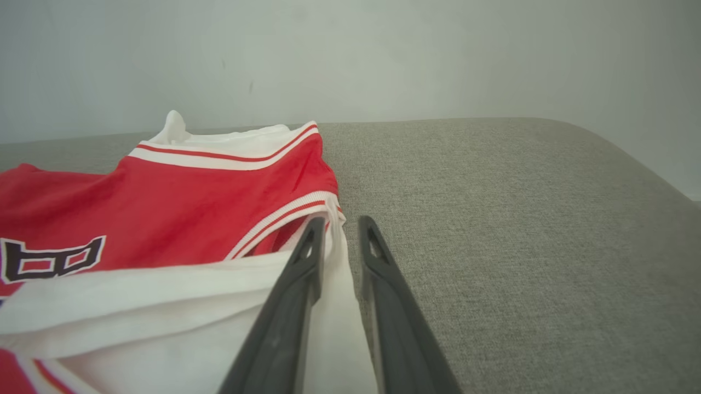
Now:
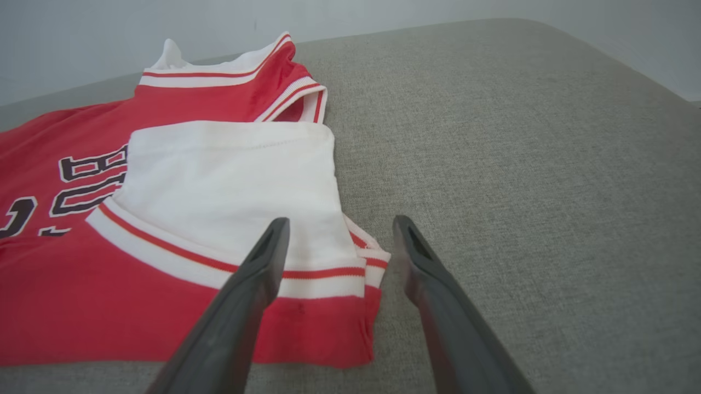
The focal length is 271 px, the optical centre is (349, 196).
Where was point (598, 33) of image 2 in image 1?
[630, 133]
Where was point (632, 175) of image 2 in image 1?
out of view
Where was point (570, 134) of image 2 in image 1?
out of view
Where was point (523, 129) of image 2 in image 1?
out of view
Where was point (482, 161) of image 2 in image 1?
out of view
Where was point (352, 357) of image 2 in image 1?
out of view
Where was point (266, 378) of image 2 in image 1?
out of view
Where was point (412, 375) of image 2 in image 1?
out of view
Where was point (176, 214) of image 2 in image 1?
out of view
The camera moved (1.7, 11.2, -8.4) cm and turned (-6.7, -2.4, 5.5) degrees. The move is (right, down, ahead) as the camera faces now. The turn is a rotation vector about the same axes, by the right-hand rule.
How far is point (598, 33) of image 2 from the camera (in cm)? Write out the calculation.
Match in image 1: (630, 133)
Lens distortion: too large to triangulate
Depth by eye: about 51.6 cm
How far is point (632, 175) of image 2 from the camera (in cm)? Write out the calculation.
Match in image 1: out of view, so can't triangulate
Depth by eye: about 15.0 cm
